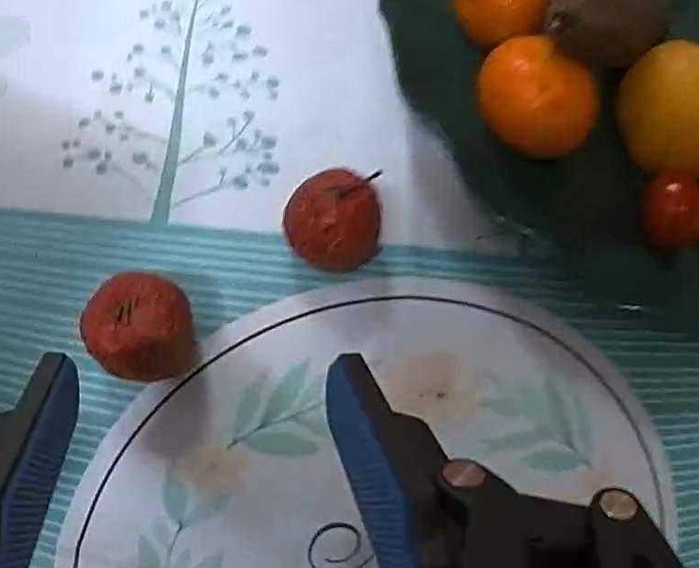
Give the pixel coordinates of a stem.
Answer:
(368,179)

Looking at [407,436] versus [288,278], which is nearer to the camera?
[407,436]

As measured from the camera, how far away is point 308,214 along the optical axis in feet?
0.524

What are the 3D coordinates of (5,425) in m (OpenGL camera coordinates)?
(-0.054, -0.025, -0.076)

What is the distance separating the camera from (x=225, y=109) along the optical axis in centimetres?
19.7

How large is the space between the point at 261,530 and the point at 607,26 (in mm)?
186

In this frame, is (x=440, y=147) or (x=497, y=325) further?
(x=440, y=147)

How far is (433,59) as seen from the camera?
19.3 centimetres

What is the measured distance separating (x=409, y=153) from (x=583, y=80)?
6.9cm

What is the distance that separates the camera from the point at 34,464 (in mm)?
75

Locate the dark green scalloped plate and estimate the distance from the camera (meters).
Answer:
(419, 22), 0.198 meters

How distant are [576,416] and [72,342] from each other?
0.165 meters

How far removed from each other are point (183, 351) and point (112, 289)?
0.027 metres

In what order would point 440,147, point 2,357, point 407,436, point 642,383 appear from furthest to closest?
point 440,147
point 642,383
point 2,357
point 407,436

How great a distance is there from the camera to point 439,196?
0.193 metres

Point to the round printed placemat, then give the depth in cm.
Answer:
(546, 413), 16.9 cm

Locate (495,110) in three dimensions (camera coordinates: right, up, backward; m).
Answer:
(0.051, 0.056, -0.177)

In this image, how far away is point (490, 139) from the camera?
0.185 m

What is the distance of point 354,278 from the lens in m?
0.179

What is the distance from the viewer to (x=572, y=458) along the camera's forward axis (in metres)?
0.165
